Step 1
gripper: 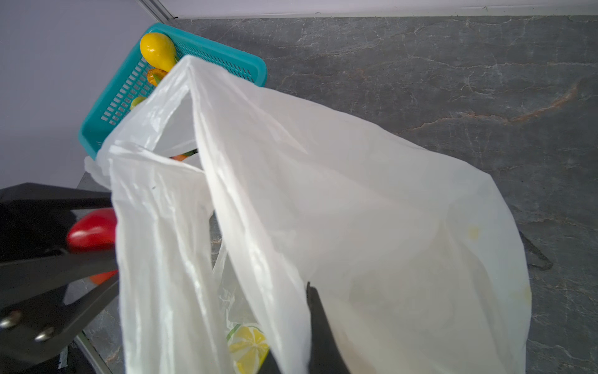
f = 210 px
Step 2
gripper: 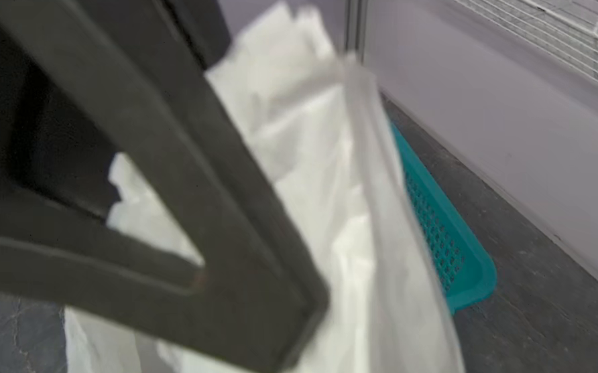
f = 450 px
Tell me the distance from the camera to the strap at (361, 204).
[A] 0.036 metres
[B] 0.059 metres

B

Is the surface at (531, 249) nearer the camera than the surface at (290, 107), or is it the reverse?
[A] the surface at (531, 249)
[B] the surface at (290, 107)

B

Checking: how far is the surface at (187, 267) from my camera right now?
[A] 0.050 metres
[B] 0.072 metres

B

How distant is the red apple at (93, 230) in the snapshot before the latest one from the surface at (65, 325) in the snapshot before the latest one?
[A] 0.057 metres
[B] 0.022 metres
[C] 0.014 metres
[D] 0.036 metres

A

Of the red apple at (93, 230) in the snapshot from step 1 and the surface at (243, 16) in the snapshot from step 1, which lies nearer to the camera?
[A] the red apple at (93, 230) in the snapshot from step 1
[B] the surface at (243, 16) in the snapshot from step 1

A

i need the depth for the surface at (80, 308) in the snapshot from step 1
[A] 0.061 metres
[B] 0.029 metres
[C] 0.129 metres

C

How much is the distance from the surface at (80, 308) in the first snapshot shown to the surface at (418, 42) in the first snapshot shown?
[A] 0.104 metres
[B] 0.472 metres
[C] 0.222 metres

B

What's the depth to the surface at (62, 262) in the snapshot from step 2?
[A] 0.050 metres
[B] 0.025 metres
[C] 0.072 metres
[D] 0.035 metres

C

